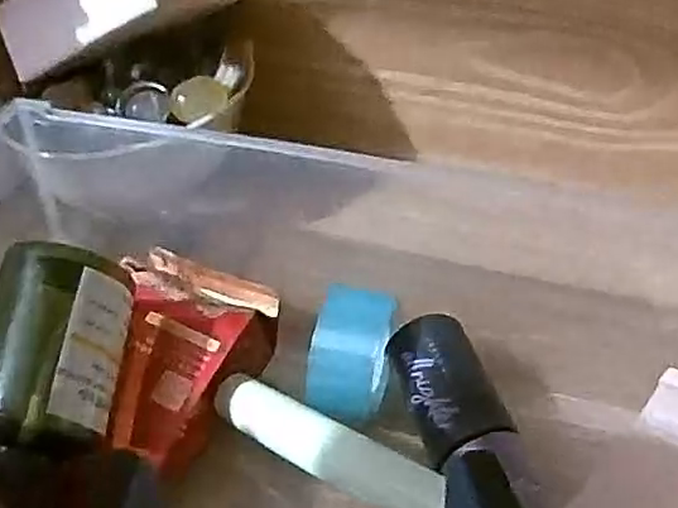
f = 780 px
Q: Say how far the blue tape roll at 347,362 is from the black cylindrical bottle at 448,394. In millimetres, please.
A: Roughly 30 mm.
